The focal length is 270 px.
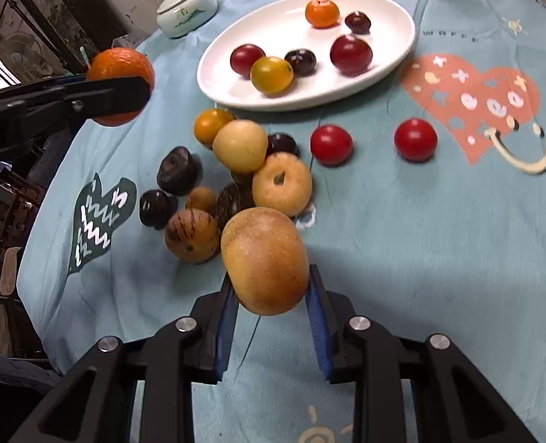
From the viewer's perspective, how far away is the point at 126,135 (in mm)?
333

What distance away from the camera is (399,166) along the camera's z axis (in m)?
0.182

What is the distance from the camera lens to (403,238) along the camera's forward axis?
163mm

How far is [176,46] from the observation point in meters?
0.425

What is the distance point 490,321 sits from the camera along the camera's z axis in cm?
11.8

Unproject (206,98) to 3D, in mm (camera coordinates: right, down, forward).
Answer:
(-82, -150, 298)

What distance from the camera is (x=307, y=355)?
0.154m

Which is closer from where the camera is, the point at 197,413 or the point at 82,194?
the point at 197,413

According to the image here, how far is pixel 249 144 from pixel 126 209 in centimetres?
17.9

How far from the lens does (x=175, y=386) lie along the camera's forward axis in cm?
5.4

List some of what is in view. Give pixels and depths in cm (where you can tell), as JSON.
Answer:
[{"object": "plate", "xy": [391, 47]}, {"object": "tan round fruit", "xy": [264, 261], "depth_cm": 9.5}]

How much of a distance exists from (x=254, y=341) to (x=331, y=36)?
0.327 meters

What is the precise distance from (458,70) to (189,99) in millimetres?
319

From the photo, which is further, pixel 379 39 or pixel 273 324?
pixel 379 39

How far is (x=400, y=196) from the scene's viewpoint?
0.174 meters

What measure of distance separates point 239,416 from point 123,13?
1.899 meters

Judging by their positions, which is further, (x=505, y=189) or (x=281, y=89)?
(x=281, y=89)

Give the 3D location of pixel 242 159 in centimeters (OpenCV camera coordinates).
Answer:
(-2.0, -4.0, 17.2)
